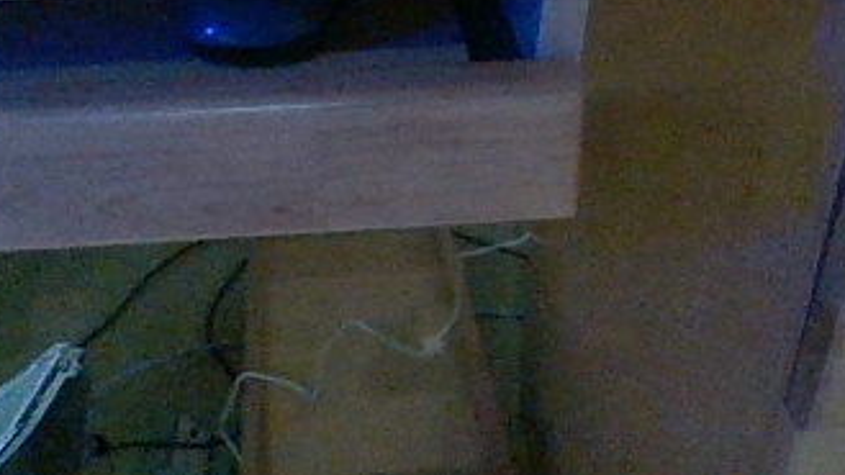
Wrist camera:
tcp to the pull-out tray at (78, 157) along the approach axis, how far
[cm] Leave out the unit.
Answer:
17.0
Does the pull-out tray at (78, 157) lie left or right of the jaws?
Answer:
left
